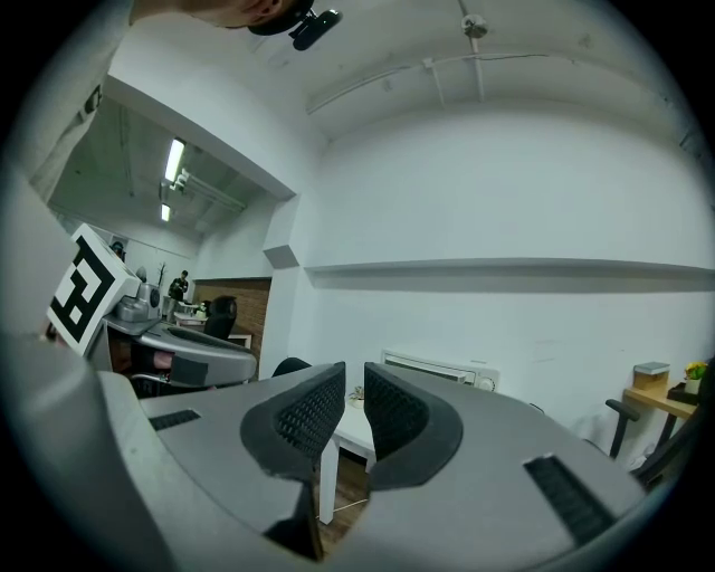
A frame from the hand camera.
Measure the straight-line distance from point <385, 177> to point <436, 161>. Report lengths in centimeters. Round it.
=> Around 39 centimeters.
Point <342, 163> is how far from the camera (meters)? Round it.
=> 1.48 meters.
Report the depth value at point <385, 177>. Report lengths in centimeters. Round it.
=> It's 117 centimeters away.
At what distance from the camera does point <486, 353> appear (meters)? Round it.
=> It's 0.75 meters away.
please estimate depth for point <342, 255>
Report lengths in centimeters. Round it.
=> That's 120 centimeters.
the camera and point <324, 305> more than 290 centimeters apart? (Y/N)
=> N
